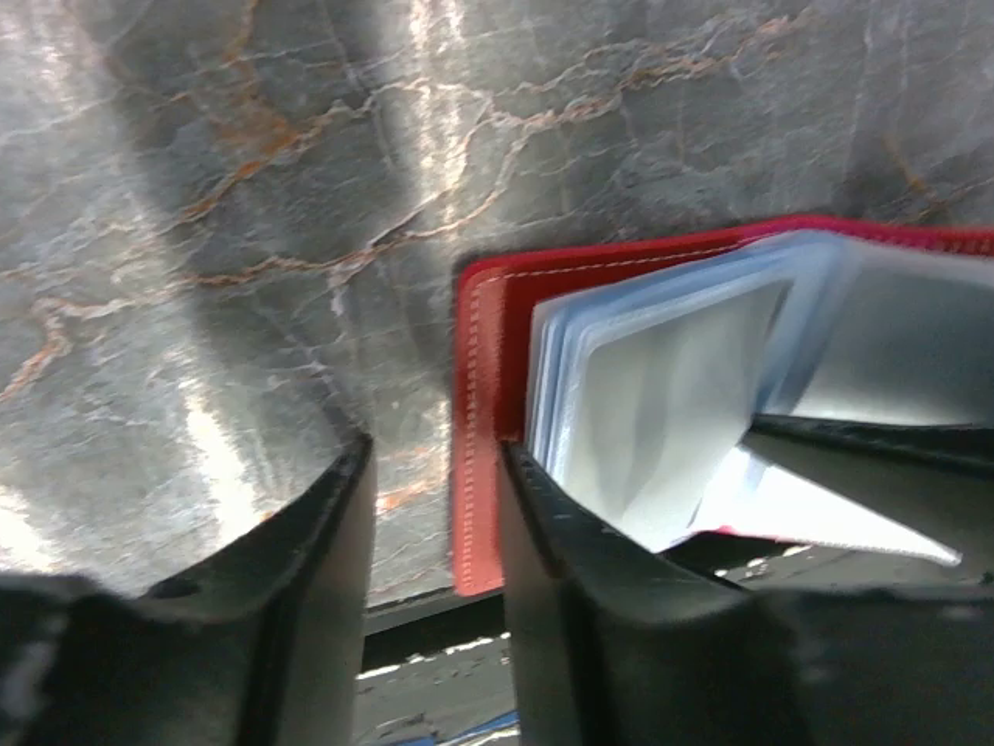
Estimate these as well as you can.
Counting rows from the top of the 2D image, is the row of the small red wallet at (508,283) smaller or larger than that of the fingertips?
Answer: Smaller
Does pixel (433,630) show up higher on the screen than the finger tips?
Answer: No
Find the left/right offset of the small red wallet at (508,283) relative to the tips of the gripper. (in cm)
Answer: Right by 1.5 cm
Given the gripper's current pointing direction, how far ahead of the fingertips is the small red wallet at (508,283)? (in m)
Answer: Approx. 0.016 m
